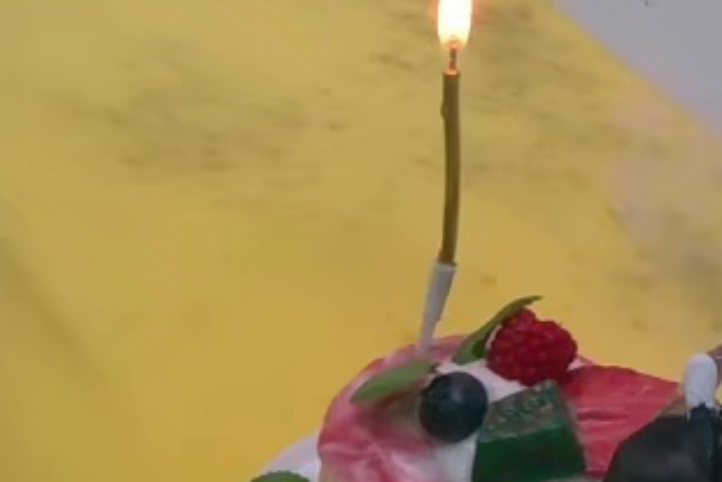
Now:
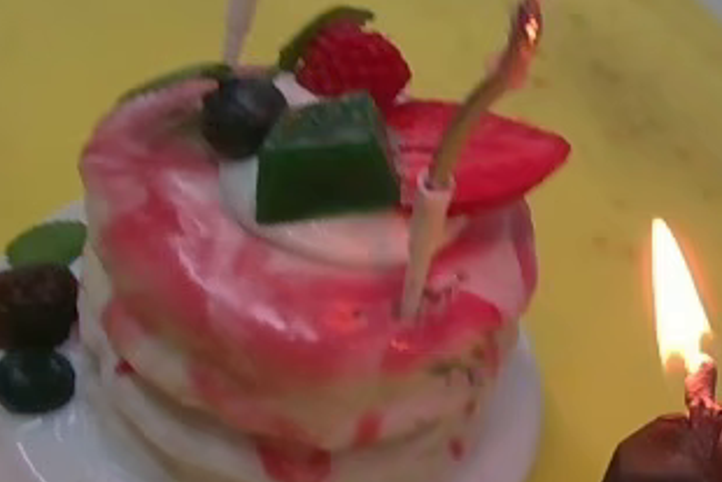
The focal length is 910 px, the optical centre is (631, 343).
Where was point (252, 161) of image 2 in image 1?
[466, 447]
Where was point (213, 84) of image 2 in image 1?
[426, 380]
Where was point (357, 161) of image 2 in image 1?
[553, 443]
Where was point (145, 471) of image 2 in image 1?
out of view
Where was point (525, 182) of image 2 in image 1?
hidden
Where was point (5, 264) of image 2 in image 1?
out of view
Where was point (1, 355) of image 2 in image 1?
out of view
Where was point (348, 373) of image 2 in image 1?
out of view
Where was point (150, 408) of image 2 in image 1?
out of view
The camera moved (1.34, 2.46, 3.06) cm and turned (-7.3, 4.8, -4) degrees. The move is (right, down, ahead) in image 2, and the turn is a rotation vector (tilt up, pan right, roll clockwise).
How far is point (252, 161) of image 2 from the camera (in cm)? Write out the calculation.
In image 1: (466, 447)
Lens distortion: small
Corrected for the turn = (466, 447) rotated by (7.3, -4.8, 4) degrees = (384, 317)
Parallax in y = 317 - 161 = 156 px
Pixels from centre = 317 - 343 = -26 px
Depth = (focal length · move down - pixels from centre · move ahead) / parallax = (910 · 2.46 - (-26) · 3.06) / 156 = (2238.6 - (-79.56)) / 156 = 2318.16 / 156 = 14.9 cm
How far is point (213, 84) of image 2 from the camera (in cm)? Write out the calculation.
In image 1: (426, 380)
Lens distortion: small
Corrected for the turn = (426, 380) rotated by (7.3, -4.8, 4) degrees = (345, 246)
Parallax in y = 246 - 84 = 162 px
Pixels from centre = 246 - 343 = -97 px
Depth = (focal length · move down - pixels from centre · move ahead) / parallax = (910 · 2.46 - (-97) · 3.06) / 162 = (2238.6 - (-296.82)) / 162 = 2535.42 / 162 = 15.7 cm
